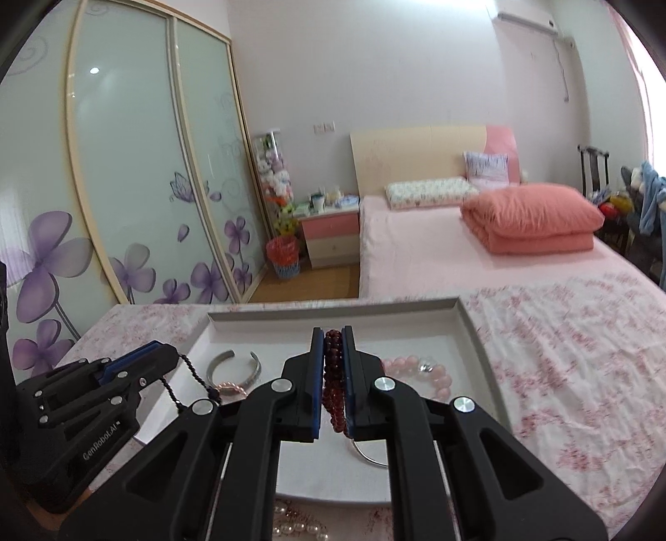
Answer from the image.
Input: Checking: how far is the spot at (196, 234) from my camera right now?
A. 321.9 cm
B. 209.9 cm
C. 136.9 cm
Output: C. 136.9 cm
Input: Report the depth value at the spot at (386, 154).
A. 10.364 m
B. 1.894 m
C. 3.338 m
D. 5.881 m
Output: B. 1.894 m
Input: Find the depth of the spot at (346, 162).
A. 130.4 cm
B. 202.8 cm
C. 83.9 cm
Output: B. 202.8 cm
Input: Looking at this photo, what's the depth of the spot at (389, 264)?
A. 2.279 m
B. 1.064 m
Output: B. 1.064 m
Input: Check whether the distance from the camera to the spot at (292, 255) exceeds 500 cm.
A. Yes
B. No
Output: B. No
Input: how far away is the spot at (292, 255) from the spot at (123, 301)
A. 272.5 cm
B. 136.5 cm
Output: B. 136.5 cm
